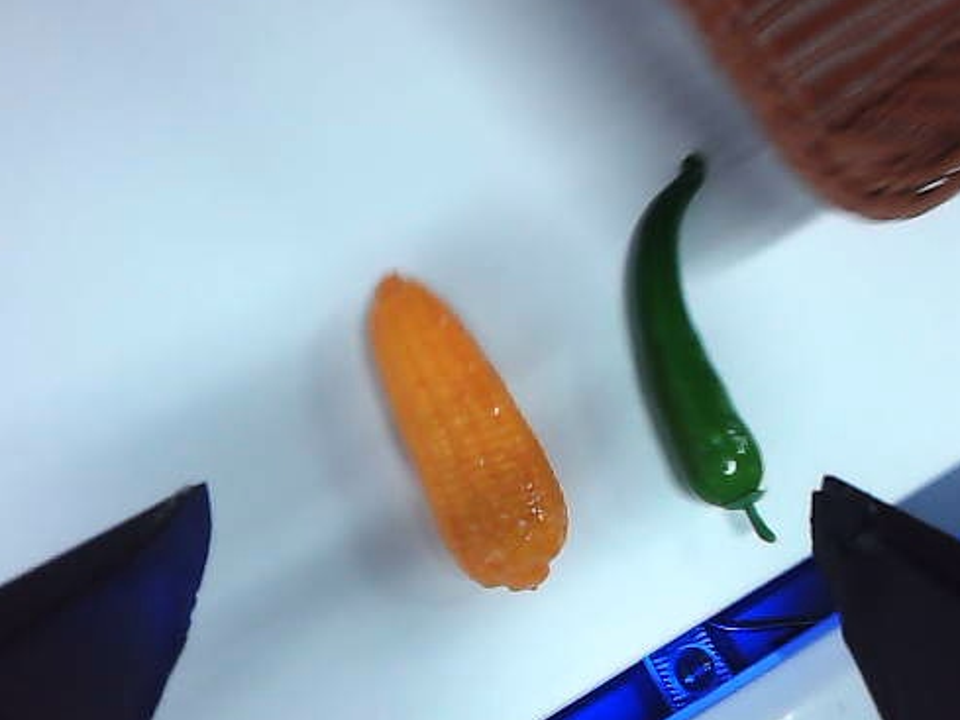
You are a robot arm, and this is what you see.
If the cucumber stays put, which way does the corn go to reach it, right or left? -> right
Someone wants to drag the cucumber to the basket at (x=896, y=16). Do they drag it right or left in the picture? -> right
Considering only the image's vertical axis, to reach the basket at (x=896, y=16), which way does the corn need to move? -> up
